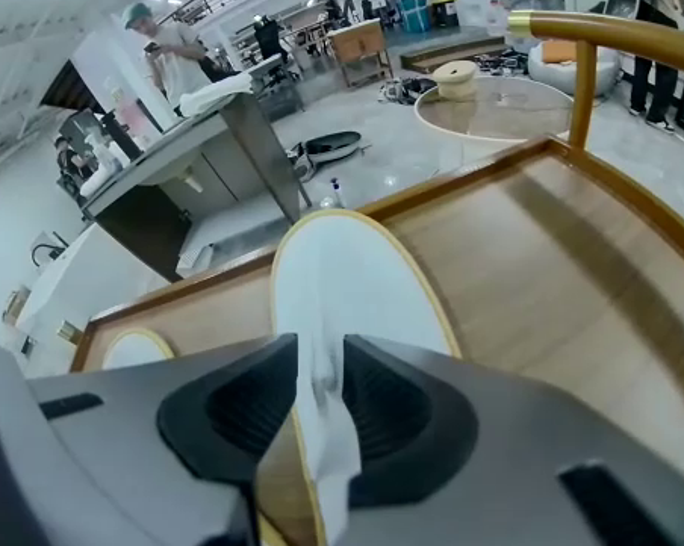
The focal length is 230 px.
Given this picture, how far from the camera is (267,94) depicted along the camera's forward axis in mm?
2471

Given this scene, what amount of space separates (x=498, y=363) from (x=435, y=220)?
0.113 m

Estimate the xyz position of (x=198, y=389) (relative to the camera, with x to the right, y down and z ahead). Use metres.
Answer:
(-0.041, 0.037, 0.059)

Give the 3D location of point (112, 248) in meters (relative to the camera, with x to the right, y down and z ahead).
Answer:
(-1.667, -0.095, 1.209)

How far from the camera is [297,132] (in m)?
2.062

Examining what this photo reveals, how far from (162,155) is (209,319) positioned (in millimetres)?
664

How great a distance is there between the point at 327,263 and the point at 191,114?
2.280ft

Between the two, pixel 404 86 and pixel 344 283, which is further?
pixel 404 86

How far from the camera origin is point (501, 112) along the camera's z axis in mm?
607

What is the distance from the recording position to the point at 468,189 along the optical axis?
0.596 feet

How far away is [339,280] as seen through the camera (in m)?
0.158

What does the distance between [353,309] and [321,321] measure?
2.2cm

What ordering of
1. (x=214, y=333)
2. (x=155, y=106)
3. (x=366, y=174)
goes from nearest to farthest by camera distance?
(x=214, y=333) < (x=366, y=174) < (x=155, y=106)

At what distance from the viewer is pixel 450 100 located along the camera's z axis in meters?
0.686

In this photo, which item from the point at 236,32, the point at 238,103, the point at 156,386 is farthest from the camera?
the point at 236,32

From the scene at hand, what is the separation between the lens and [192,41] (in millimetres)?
838

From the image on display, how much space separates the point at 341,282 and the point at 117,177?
897 mm

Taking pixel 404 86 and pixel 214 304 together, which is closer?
pixel 214 304

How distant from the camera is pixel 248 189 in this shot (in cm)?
114.9

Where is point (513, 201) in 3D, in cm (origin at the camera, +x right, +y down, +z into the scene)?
(14.6, -5.3, 16.4)

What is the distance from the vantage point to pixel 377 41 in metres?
1.811

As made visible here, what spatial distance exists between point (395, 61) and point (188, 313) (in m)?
3.824
